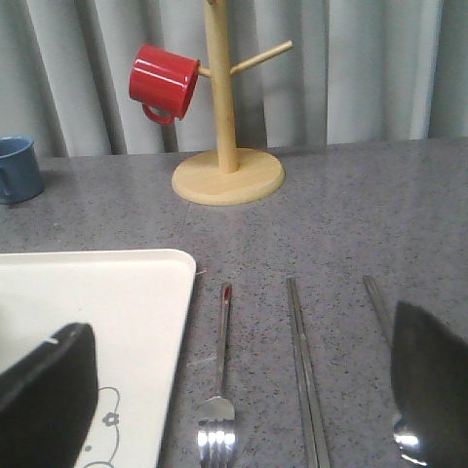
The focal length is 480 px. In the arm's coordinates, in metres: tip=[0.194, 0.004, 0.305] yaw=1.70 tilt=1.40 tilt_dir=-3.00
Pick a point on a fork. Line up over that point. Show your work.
Fork: at (218, 410)
Spot straight below the gripper: below the picture
Offset right in the picture ≈ -0.040 m
Offset up in the picture ≈ 0.136 m
Picture right, in the arm's axes = (cos(yaw), sin(yaw)) = (cos(1.70), sin(1.70)) = (-0.129, 0.992)
Picture up, in the arm's axes = (-sin(yaw), cos(yaw)) = (-0.992, -0.129)
Move = offset right × picture right + offset up × picture up = -0.040 × (-0.129, 0.992) + 0.136 × (-0.992, -0.129) = (-0.130, -0.057) m
Goal = tip + move = (0.194, 0.004) + (-0.130, -0.057) = (0.064, -0.053) m
Distance to move = √((-0.130)² + (-0.057)²) = 0.142 m
Lined up before moving (within 0.02 m)? 0.142 ≥ 0.02, so no
